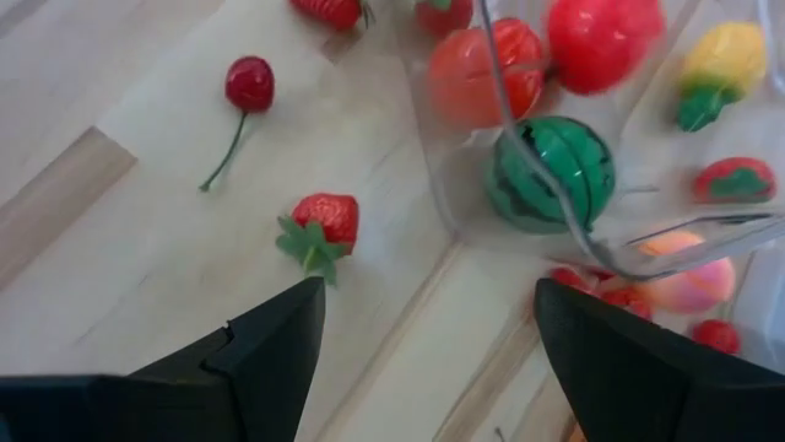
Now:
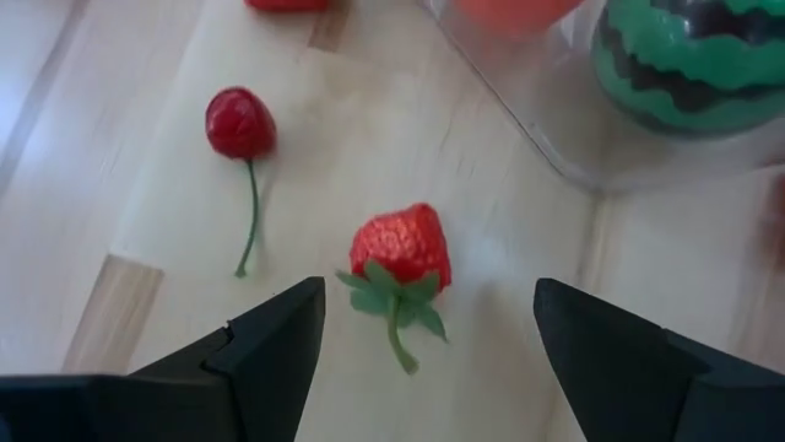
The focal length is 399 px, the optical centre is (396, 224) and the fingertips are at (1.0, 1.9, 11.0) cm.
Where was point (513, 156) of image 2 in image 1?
[417, 193]
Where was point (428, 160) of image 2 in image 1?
[365, 170]
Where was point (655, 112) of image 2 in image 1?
[501, 204]
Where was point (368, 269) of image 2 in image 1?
[309, 223]
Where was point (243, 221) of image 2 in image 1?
[220, 150]
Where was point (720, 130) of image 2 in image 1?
[528, 229]
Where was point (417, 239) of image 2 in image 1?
[344, 218]
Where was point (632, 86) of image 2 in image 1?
[496, 184]
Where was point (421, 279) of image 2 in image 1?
[337, 244]
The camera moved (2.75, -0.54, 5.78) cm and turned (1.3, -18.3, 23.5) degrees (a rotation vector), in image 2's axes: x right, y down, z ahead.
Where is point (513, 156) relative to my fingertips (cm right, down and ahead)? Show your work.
Same point in image 1: (417, 193)
Lens distortion: small
Corrected for the turn = (417, 193) rotated by (-1.3, 18.3, -23.5) degrees = (534, 167)
Shift in x = 534 - 513 = 21 px
Pixels from centre = 534 - 396 = 138 px
Depth = (focal length * move right - pixels from centre * move ahead) / shift = (399 * 2.75 - 138 * 5.78) / 21 = (1097.25 - 797.64) / 21 = 299.61 / 21 = 14.3 cm
Right of the camera = (x - centre x) * depth / focal length = (513 - 396) * 14.3 / 399 = 4.2 cm
Down from the camera = (y - centre y) * depth / focal length = (156 - 224) * 14.3 / 399 = -2.4 cm
Offset = (right, down, depth) - fingertips = (4.2, -2.4, 14.3) - (1.0, 1.9, 11.0) = (3.2, -4.3, 3.3) cm
Between the fingers? no
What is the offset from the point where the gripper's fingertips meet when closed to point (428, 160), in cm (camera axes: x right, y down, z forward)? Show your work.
Same point in image 1: (365, 170)
Lens distortion: small
Corrected for the turn = (365, 170) rotated by (-1.3, 18.3, -23.5) degrees = (473, 169)
Shift in x = 473 - 428 = 45 px
Pixels from centre = 473 - 396 = 77 px
Depth = (focal length * move right - pixels from centre * move ahead) / shift = (399 * 2.75 - 77 * 5.78) / 45 = (1097.25 - 445.06) / 45 = 652.19 / 45 = 14.5 cm
Right of the camera = (x - centre x) * depth / focal length = (428 - 396) * 14.5 / 399 = 1.2 cm
Down from the camera = (y - centre y) * depth / focal length = (160 - 224) * 14.5 / 399 = -2.3 cm
Offset = (right, down, depth) - fingertips = (1.2, -2.3, 14.5) - (1.0, 1.9, 11.0) = (0.2, -4.2, 3.5) cm
Between the fingers? no
